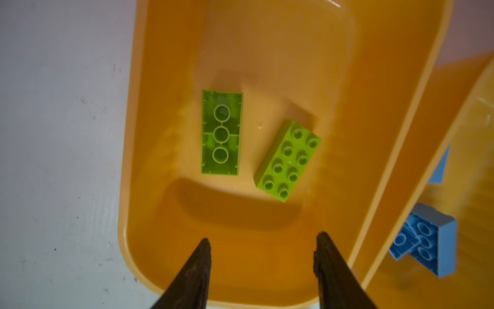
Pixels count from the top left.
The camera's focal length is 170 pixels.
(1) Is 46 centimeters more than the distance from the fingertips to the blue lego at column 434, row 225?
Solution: yes
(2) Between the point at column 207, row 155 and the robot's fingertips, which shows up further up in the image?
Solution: the point at column 207, row 155
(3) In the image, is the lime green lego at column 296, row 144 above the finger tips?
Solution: yes
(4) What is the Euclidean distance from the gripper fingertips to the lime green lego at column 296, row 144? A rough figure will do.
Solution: 9 centimeters
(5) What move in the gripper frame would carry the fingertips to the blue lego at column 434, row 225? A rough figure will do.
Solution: right 19 centimeters, then down 6 centimeters, then forward 6 centimeters
